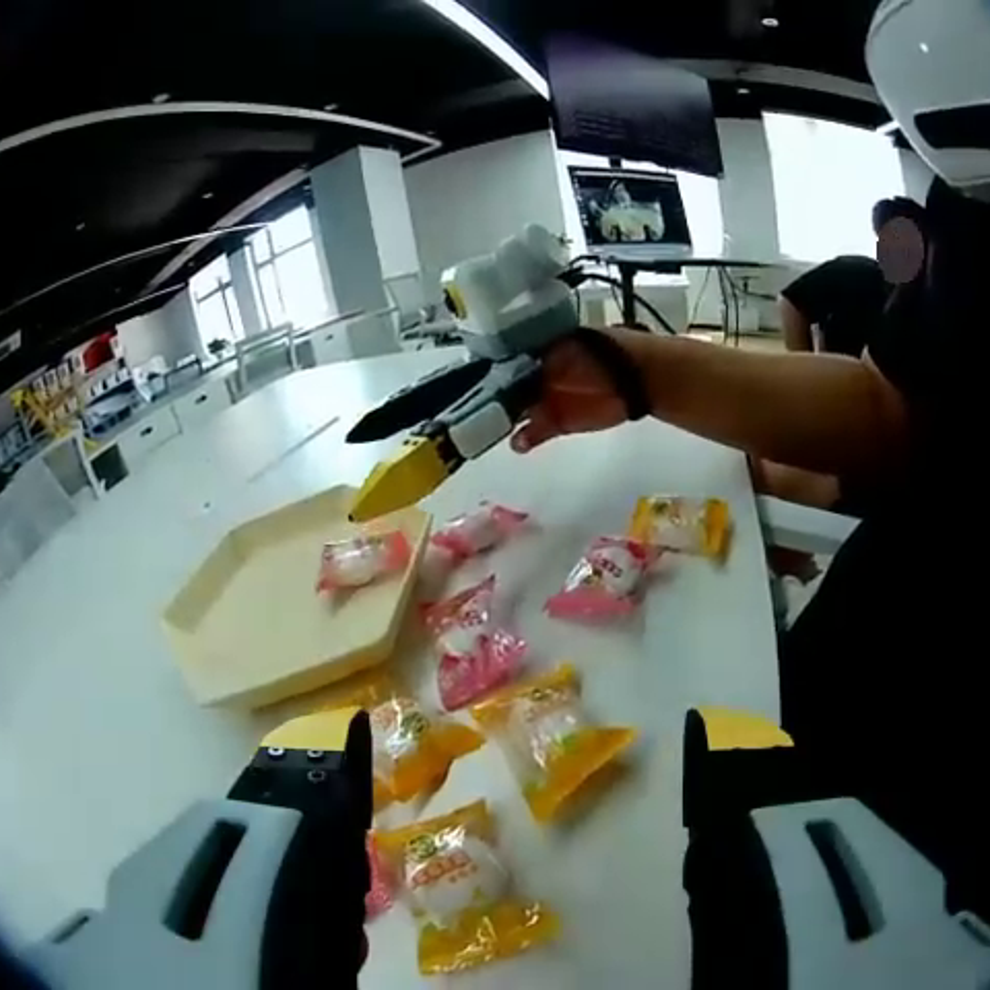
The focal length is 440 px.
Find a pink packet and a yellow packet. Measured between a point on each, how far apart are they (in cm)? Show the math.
Pink packet: pixel (603, 586), depth ~ 22.3 cm
Yellow packet: pixel (452, 875), depth ~ 10.8 cm
Gap across the image ~ 10.6 cm
Depth gap = 22.3 - 10.8 = 11.5 cm
Total distance = sqrt(gap across the image**2 + depth gap**2) = sqrt(10.6**2 + 11.5**2) = 15.6 cm
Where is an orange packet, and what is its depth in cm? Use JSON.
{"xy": [681, 524], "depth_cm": 25.8}
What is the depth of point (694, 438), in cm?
40.2
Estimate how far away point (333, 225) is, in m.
3.363
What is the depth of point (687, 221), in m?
0.942
